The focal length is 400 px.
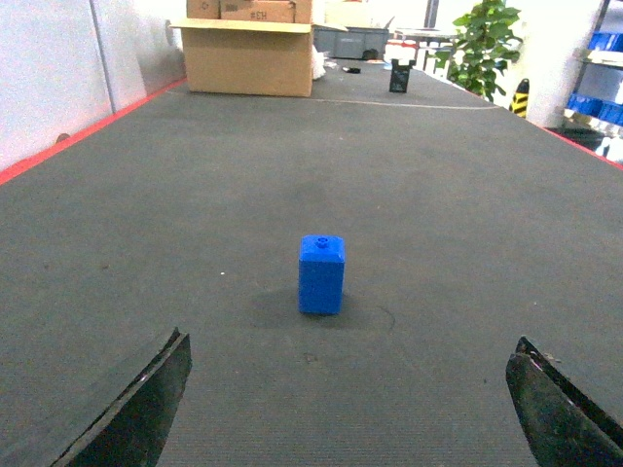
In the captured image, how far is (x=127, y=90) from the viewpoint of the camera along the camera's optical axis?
1212 millimetres

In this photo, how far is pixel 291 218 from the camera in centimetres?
60.8

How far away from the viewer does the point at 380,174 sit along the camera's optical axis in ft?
2.619

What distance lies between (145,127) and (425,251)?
81.7 centimetres

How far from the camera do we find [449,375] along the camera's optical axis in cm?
35.5

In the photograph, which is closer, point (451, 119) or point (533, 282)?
point (533, 282)

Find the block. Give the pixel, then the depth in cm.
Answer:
[321,273], 38.9 cm

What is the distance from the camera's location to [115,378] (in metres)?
0.079

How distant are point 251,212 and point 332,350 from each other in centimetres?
31.2

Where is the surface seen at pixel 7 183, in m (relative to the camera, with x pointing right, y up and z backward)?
(-0.542, 0.103, -0.676)

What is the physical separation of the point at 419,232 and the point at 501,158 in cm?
49.0

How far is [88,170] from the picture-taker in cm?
74.3

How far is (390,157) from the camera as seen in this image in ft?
2.950

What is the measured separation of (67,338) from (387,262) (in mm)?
363

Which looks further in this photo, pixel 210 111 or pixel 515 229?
pixel 210 111

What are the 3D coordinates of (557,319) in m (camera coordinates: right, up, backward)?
(0.259, -0.084, -0.428)

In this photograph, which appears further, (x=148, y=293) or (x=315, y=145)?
(x=315, y=145)

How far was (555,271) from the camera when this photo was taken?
0.511 meters
